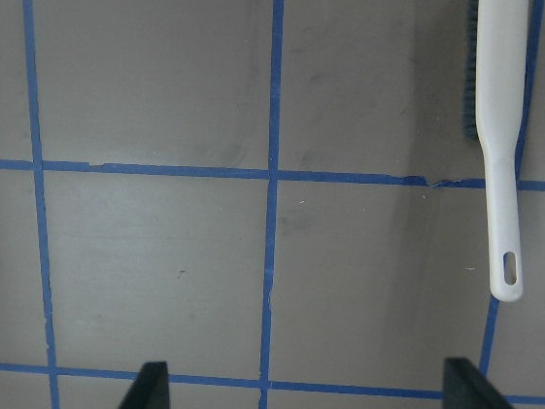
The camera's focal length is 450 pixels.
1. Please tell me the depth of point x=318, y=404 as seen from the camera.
About 0.511 metres.
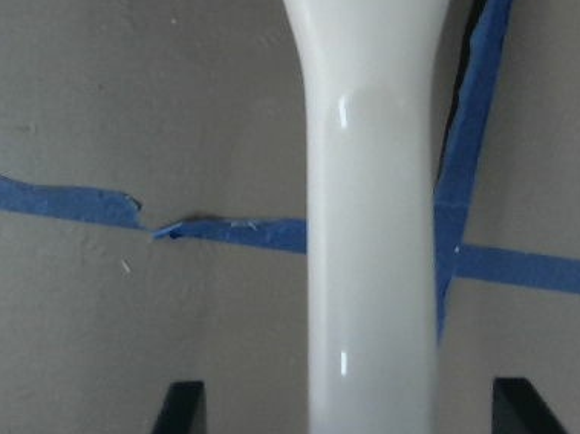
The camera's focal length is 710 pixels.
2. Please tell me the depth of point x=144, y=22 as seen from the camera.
About 0.180 metres.
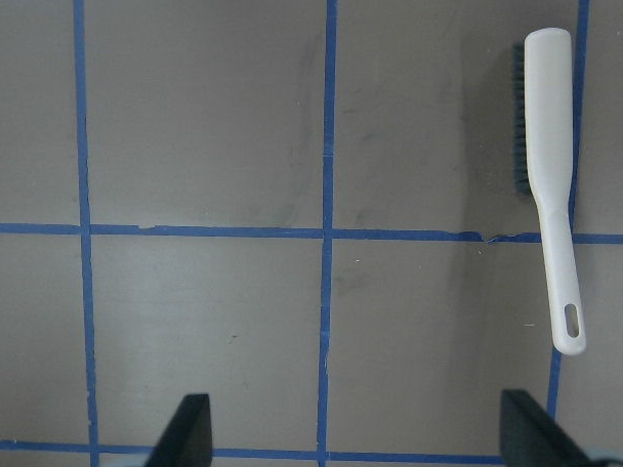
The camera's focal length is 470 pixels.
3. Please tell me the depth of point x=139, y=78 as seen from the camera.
About 0.463 metres.
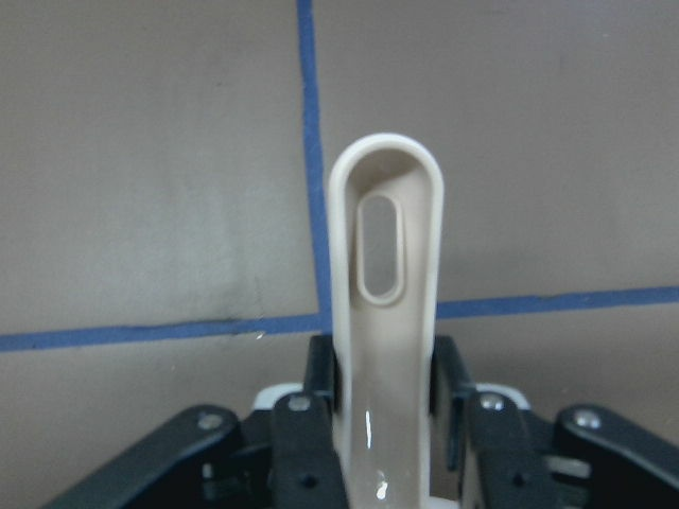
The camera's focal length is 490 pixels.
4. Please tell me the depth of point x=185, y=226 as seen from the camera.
About 0.291 metres.
